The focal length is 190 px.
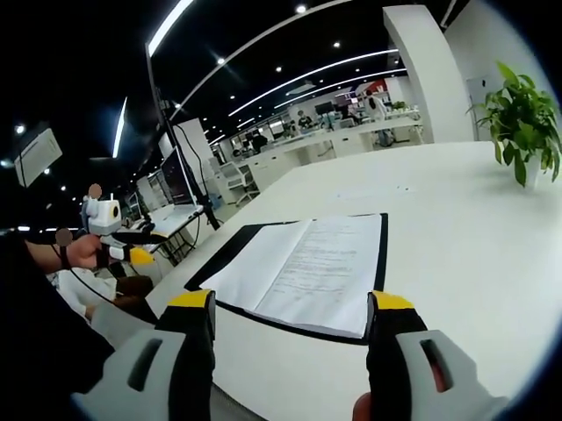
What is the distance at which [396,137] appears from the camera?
12.614 feet

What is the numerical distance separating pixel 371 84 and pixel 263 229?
738.6 centimetres

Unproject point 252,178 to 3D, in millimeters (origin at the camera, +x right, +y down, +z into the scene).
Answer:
(-686, -697, 3494)

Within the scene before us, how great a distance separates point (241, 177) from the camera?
3318mm

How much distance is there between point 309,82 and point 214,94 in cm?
335.0

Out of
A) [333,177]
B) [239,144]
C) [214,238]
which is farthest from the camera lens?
[239,144]

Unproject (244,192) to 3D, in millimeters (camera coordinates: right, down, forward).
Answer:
(-868, -441, 3624)

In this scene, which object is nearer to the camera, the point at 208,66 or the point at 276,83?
the point at 208,66

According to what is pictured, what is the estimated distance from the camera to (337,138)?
2.236 m

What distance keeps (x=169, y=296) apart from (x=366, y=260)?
51.8cm

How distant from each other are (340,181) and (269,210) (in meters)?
0.311

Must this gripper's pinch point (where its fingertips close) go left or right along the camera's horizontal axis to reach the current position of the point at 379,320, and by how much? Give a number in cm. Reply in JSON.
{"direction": "right", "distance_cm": 5.0}

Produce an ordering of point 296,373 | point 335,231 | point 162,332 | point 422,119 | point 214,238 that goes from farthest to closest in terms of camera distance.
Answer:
point 422,119 > point 214,238 > point 335,231 > point 296,373 > point 162,332

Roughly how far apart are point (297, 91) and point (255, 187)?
4082 mm

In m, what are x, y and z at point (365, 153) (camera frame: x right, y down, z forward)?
(0.455, -0.357, 0.983)

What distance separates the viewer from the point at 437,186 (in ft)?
1.343

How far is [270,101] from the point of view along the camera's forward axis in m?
5.291

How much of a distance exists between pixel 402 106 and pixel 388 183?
17.578 ft

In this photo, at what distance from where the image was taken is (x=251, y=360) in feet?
0.683

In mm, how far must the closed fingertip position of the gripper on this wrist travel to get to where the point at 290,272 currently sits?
231

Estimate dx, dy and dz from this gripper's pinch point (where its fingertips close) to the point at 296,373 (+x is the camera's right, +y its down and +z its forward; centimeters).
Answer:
(0.7, 14.2, 4.8)

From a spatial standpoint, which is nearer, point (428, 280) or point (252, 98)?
point (428, 280)

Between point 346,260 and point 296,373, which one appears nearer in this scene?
point 296,373

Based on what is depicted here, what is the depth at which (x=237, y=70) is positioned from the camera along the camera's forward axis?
3.228 m

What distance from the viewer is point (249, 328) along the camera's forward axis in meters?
0.266

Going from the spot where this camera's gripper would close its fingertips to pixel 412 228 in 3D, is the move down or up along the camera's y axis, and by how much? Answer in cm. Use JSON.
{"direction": "up", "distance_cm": 3.3}

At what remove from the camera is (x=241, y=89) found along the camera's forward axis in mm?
4138
